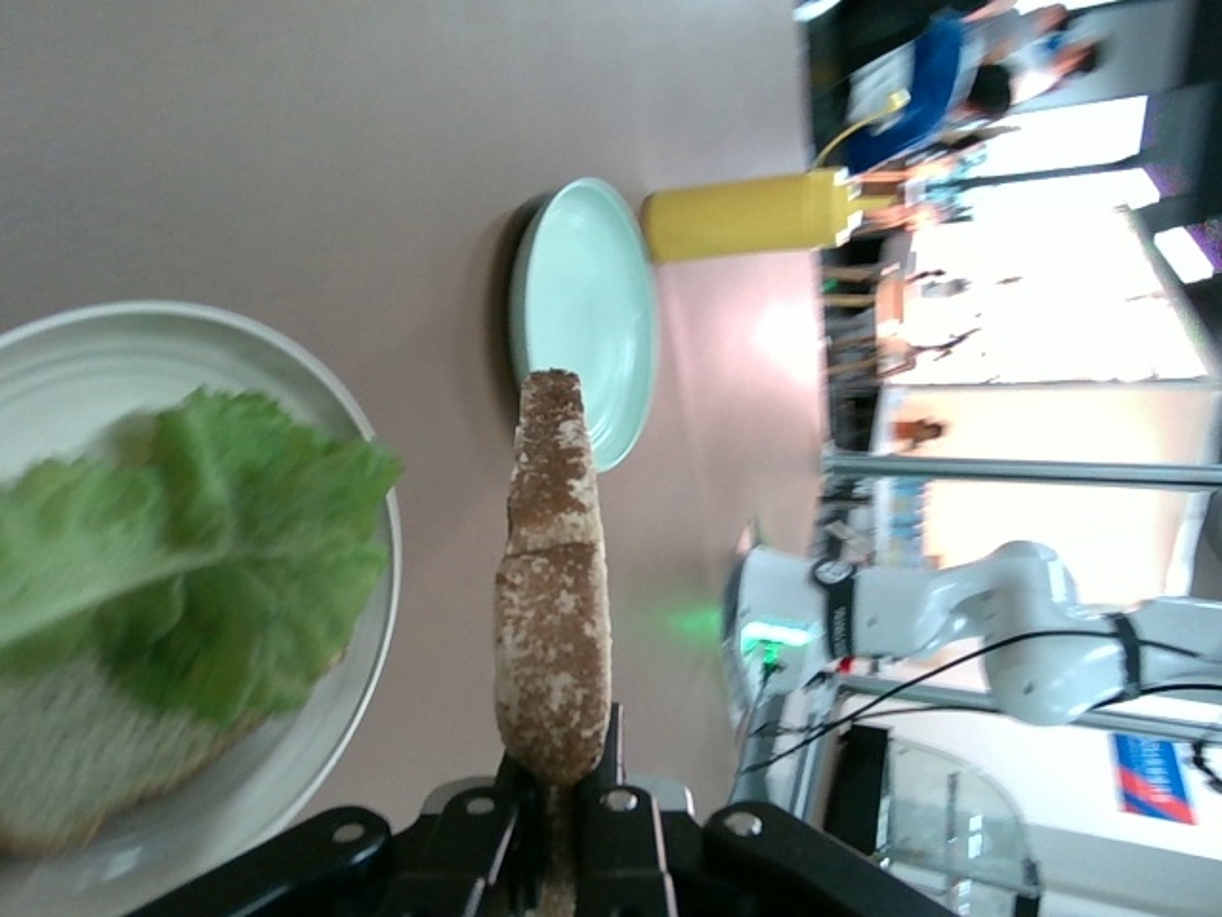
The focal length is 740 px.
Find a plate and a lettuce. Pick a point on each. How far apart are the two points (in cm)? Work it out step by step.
Plate: pixel (96, 363), depth ~ 23.5 cm
Lettuce: pixel (214, 558), depth ~ 25.3 cm
Gap across the image ~ 7.1 cm
Depth gap = 25.3 - 23.5 = 1.8 cm
Straight-line distance = sqrt(gap across the image**2 + depth gap**2) = sqrt(7.1**2 + 1.8**2) = 7.3 cm
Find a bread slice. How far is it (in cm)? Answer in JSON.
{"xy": [86, 753], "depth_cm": 22.7}
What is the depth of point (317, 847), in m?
0.11
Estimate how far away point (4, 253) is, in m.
0.22
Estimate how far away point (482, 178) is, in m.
0.44
